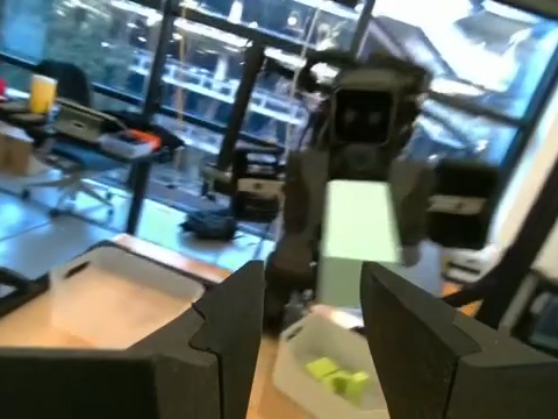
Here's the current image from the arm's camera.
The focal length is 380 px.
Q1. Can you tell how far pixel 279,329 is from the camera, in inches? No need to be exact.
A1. That's 28 in.

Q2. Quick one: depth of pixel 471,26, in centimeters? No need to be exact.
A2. Roughly 306 cm.

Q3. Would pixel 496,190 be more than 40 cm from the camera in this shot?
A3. No

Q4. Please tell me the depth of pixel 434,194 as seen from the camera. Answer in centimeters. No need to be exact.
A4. Around 27 cm.

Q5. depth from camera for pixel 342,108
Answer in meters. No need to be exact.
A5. Maybe 0.28 m.

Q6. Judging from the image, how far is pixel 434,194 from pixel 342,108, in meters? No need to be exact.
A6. Somewhere around 0.09 m.

